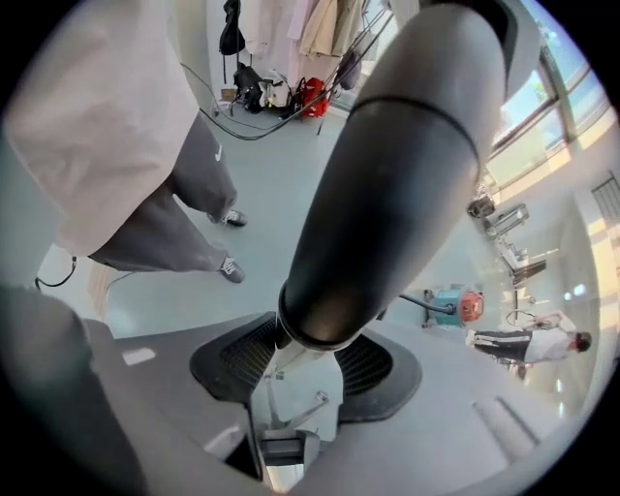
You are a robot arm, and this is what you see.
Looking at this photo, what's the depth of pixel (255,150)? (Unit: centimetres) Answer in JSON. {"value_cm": 115.4}
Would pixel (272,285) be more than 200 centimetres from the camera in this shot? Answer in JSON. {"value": false}
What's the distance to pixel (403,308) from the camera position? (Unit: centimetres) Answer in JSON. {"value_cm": 96.7}
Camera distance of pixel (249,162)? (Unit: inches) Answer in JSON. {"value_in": 43.3}
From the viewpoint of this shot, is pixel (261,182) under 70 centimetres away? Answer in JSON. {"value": false}
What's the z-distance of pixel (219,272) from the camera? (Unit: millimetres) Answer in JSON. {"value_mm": 782}
